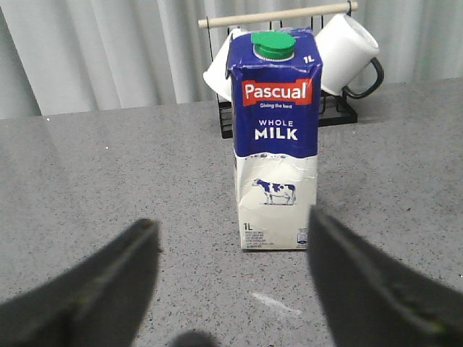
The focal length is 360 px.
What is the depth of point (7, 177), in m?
0.544
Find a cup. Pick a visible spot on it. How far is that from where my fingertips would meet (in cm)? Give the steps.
Where the fingertips would meet: pixel (230, 260), depth ≈ 11.6 cm
Cup: pixel (348, 47), depth ≈ 48.8 cm
Ahead = object depth − fingertip depth = 48.8 − 11.6 = 37.2 cm
Right of the fingertips ≈ 15.9 cm
Down from the fingertips ≈ -18.5 cm
Distance = √(ahead² + right² + down²) = √(37.2² + 15.9² + (-18.5)²) = 44.5 cm
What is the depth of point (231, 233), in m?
0.390
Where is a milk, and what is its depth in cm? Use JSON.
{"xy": [275, 90], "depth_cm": 27.5}
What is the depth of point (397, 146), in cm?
51.2
